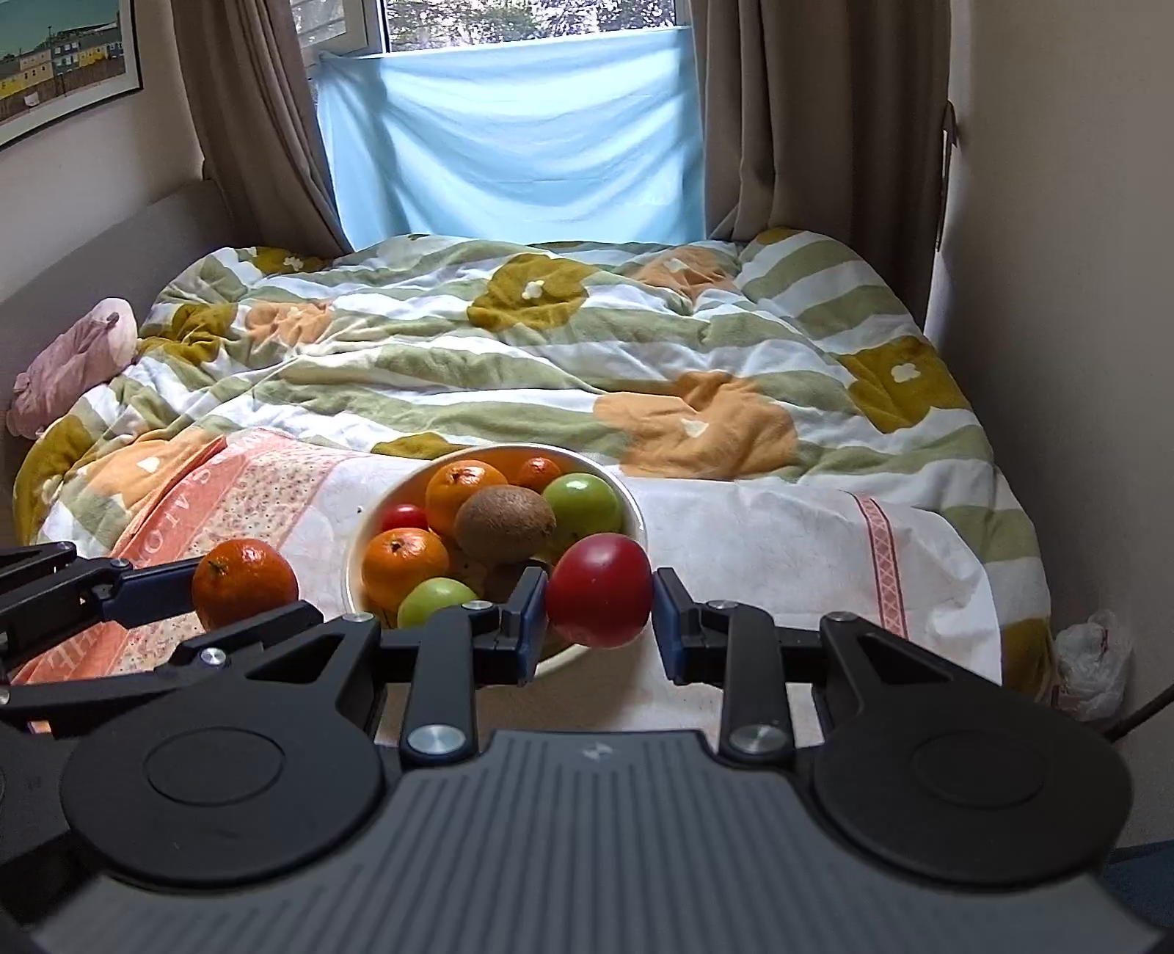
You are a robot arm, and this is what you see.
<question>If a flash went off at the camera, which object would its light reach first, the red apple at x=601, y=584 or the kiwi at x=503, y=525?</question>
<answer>the red apple</answer>
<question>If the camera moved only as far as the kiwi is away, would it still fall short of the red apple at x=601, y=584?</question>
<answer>no</answer>
